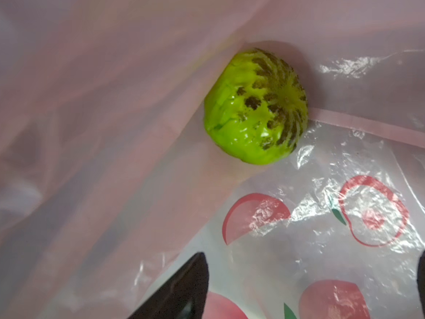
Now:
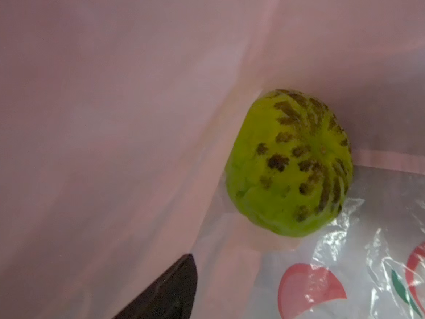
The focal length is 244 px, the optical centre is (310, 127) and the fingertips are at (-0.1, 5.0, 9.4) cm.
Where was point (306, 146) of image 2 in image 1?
[275, 94]
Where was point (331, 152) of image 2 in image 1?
[293, 103]
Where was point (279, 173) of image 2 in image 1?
[252, 110]
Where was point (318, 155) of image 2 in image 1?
[282, 103]
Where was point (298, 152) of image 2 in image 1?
[268, 97]
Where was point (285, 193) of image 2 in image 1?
[256, 126]
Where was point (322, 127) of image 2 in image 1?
[288, 83]
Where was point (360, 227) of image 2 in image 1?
[309, 165]
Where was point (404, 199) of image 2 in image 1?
[343, 147]
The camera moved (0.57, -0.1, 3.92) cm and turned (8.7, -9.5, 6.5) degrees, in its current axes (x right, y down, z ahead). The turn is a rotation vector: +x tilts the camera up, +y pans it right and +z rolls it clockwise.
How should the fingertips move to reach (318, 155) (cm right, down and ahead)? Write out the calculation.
Same point in image 1: (282, 103)
Lens distortion: small, but non-square pixels can throw off triangulation
Depth ≈ 13.7 cm
Right of the camera = (x - centre x) × depth / focal length = (318 - 310) × 13.7 / 244 = 0.4 cm
Down from the camera = (y - centre y) × depth / focal length = (155 - 127) × 13.7 / 244 = 1.6 cm
From the fingertips = (right, down, depth) - fingertips = (0.4, 1.6, 13.7) - (-0.1, 5.0, 9.4) = (0.5, -3.4, 4.3) cm
Would closing now pinch that exact spot? no
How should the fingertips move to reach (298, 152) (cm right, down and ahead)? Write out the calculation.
Same point in image 1: (268, 97)
Lens distortion: small, but non-square pixels can throw off triangulation
Depth ≈ 13.4 cm
Right of the camera = (x - centre x) × depth / focal length = (298 - 310) × 13.4 / 244 = -0.7 cm
Down from the camera = (y - centre y) × depth / focal length = (152 - 127) × 13.4 / 244 = 1.4 cm
From the fingertips = (right, down, depth) - fingertips = (-0.7, 1.4, 13.4) - (-0.1, 5.0, 9.4) = (-0.6, -3.6, 4.0) cm
Would closing now pinch that exact spot? no
